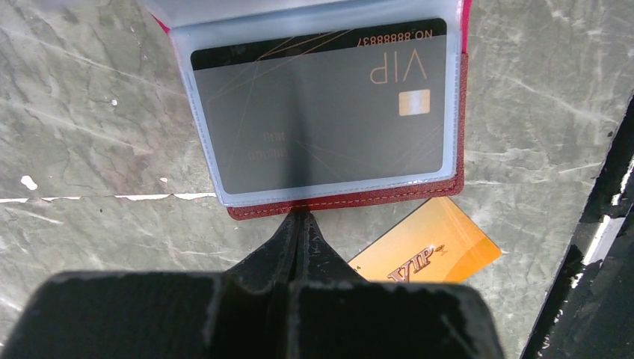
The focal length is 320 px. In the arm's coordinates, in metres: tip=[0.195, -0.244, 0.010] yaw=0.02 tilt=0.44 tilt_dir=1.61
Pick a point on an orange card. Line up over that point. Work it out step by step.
Orange card: pixel (434, 248)
Going straight down, the gripper lands at: (303, 215)
Offset right in the image ≈ 0.066 m
Offset up in the image ≈ -0.018 m
Image right, in the arm's axes = (cos(yaw), sin(yaw)) = (cos(0.02), sin(0.02)) = (1.000, 0.020)
Image up, in the arm's axes = (-sin(yaw), cos(yaw)) = (-0.020, 1.000)
Move = offset right × image right + offset up × image up = 0.066 × (1.000, 0.020) + (-0.018) × (-0.020, 1.000) = (0.066, -0.017) m
Target = tip + move = (0.195, -0.244) + (0.066, -0.017) = (0.261, -0.261) m
Length of the move = √(0.066² + (-0.017)²) = 0.068 m
Lined up before moving (within 0.02 m)? 0.068 ≥ 0.02, so no
